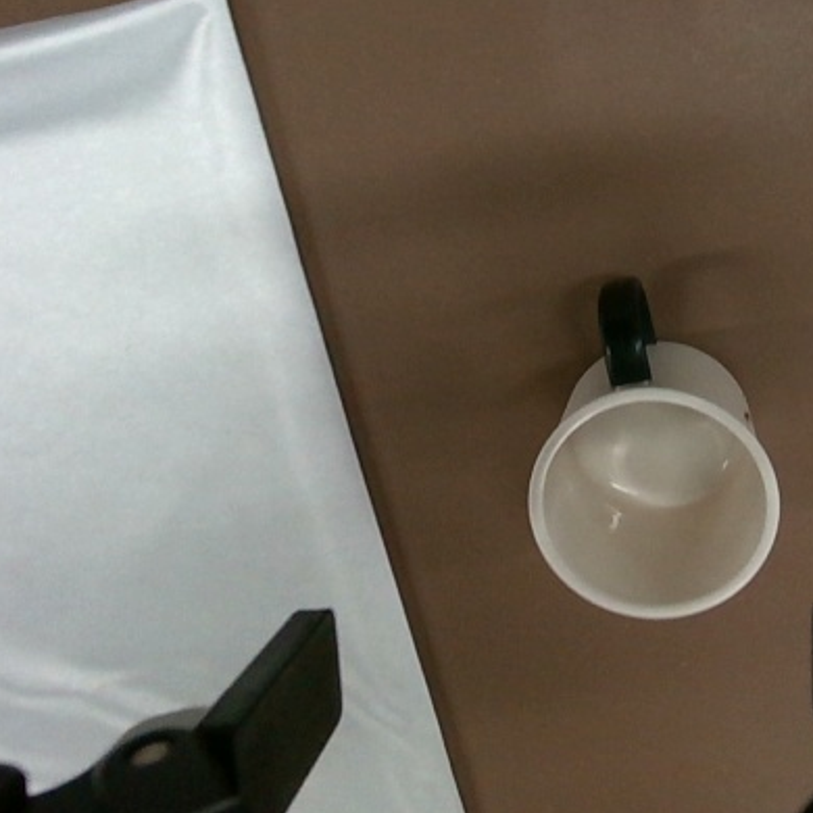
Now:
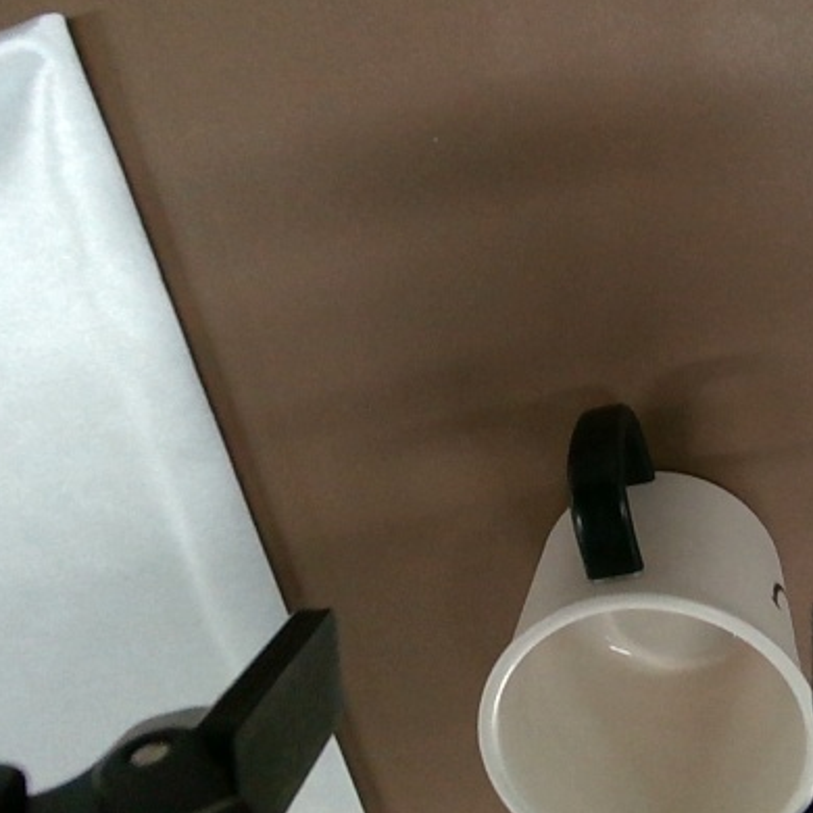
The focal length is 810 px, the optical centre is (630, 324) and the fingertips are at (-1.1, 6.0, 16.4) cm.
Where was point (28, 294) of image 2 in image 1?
[171, 195]
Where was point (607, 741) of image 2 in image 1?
[616, 542]
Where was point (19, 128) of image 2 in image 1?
[181, 63]
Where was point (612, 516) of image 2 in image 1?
[632, 340]
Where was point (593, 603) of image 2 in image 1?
[618, 396]
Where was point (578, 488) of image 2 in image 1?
[606, 326]
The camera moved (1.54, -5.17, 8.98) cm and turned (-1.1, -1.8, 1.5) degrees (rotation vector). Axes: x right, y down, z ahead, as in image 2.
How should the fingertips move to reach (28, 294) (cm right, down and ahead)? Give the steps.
In image 1: (171, 195)
Lens distortion: small
Corrected for the turn = (171, 195) rotated by (1.1, 1.8, -1.5) degrees = (199, 193)
Shift in x = 199 − 28 = 171 px
Pixels from centre = 199 − 630 = -431 px
Depth = (focal length × move right − pixels from centre × move ahead) ÷ shift = (810 × 1.54 − (-431) × 8.98) ÷ 171 = (1247.4 − (-3870.38)) ÷ 171 = 5117.78 ÷ 171 = 29.9 cm
Right of the camera ≈ -22.6 cm
Down from the camera ≈ -1.1 cm
Offset = (right, down, depth) − fingertips = (-22.6, -1.1, 29.9) − (-1.1, 6.0, 16.4) = (-21.5, -7.1, 13.5) cm
Between the fingers? no
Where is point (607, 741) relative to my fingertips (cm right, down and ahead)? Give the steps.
In image 1: (616, 542)
Lens distortion: small
Corrected for the turn = (616, 542) rotated by (1.1, 1.8, -1.5) degrees = (647, 525)
Shift in y = 525 − 741 = -216 px
Pixels from centre = 525 − 324 = 201 px
Depth = (focal length × move down − pixels from centre × move ahead) ÷ shift = (810 × (-5.17) − 201 × 8.98) ÷ (-216) = (-4187.7 − 1804.98) ÷ (-216) = -5992.68 ÷ (-216) = 27.7 cm
Right of the camera = (x − centre x) × depth ÷ focal length = (607 − 630) × 27.7 ÷ 810 = -0.8 cm
Down from the camera = (y − centre y) × depth ÷ focal length = (741 − 324) × 27.7 ÷ 810 = 14.3 cm
Offset = (right, down, depth) − fingertips = (-0.8, 14.3, 27.7) − (-1.1, 6.0, 16.4) = (0.3, 8.3, 11.3) cm
Between the fingers? no
